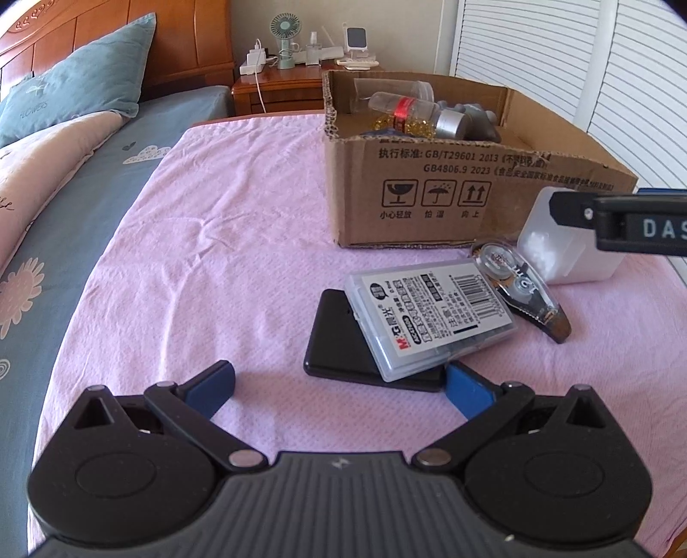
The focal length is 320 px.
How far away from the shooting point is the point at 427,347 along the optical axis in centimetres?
14.0

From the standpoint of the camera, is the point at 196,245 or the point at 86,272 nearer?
the point at 196,245

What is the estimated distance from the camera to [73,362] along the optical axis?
0.486 ft

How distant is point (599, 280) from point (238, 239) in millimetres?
284

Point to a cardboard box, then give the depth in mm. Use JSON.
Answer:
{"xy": [451, 185], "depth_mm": 173}

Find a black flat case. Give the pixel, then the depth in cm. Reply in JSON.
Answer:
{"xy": [344, 344], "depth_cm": 15.4}

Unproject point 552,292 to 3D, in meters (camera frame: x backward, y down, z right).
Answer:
(-0.186, 0.003, 0.148)

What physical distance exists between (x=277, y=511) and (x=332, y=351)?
0.353 feet

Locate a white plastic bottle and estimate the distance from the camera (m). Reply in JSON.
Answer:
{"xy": [563, 253], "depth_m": 0.163}

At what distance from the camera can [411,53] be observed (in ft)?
3.332

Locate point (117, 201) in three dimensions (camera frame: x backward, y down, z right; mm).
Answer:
(-410, -140, -358)

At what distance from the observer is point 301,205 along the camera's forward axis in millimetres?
241

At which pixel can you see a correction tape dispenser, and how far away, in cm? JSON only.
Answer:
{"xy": [524, 292], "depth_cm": 17.5}

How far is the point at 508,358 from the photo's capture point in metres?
0.156

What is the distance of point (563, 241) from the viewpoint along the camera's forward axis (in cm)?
16.1

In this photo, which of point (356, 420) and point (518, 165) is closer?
point (356, 420)

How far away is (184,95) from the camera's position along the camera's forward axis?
77.2cm

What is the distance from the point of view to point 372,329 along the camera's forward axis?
0.141 meters

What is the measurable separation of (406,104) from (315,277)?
0.193 meters

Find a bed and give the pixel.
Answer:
(65, 180)

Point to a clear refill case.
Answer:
(434, 318)

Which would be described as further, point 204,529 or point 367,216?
point 367,216

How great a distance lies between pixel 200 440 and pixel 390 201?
158 mm
